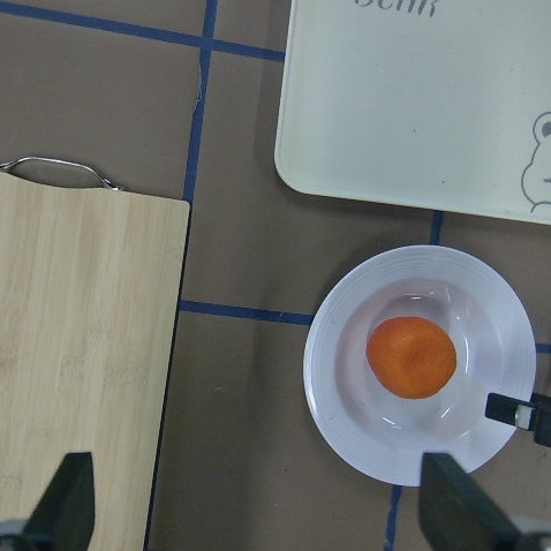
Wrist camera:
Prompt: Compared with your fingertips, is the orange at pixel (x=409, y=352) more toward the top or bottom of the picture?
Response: Top.

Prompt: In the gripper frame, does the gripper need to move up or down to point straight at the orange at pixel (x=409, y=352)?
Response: Down.

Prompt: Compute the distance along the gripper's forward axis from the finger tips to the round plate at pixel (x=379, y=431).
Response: Approx. 33.0 cm.

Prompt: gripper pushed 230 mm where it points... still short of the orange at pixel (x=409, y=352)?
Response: Yes.

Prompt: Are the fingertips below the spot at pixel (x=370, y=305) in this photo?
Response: Yes.

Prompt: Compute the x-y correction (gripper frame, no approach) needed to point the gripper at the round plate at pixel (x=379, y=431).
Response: Right 14.7 cm / down 12.2 cm.

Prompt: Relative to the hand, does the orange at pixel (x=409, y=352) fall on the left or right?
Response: Right.

